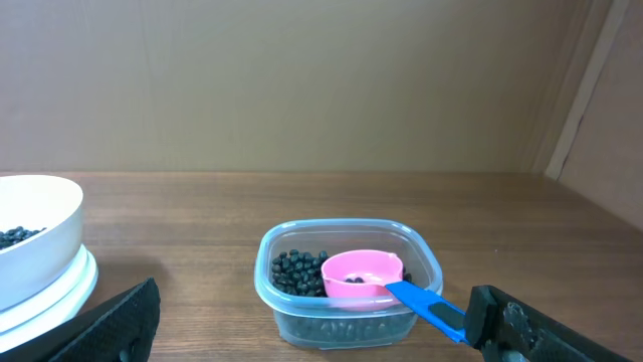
Range to pixel (394, 320)? (in mm) -> approx. 264mm
Estimate the distance between the camera and pixel (551, 92). (in mm) -> approx. 612mm
For pixel (581, 316) and pixel (513, 62), whose distance to the camera is larger? -> pixel (513, 62)
